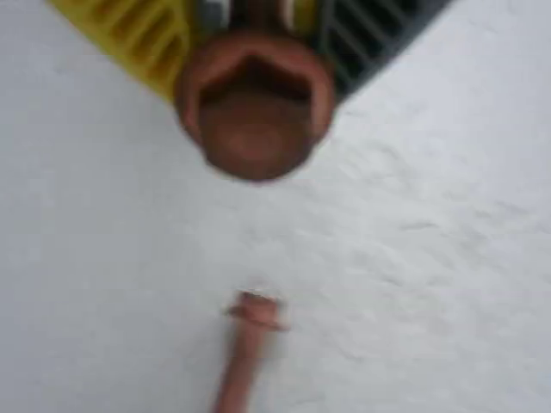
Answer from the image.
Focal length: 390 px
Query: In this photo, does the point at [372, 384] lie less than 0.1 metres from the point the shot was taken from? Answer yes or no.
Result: No
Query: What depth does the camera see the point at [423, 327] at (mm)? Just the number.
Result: 276
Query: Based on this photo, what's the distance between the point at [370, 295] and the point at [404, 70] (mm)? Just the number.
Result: 171
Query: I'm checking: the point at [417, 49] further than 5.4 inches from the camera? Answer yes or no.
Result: Yes
